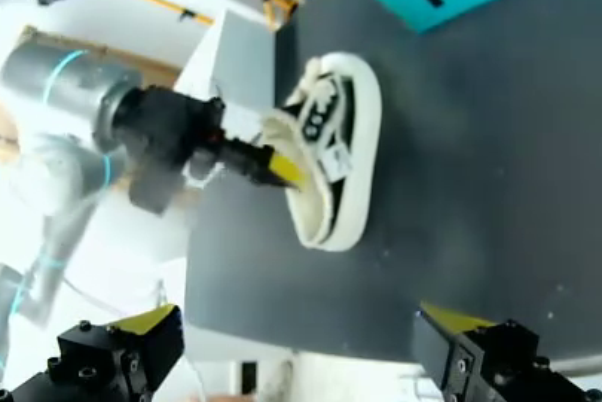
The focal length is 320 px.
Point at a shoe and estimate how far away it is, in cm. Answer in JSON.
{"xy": [326, 128], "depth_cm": 33.3}
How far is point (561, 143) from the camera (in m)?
0.19
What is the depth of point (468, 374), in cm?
6.6
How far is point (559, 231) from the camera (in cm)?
17.8
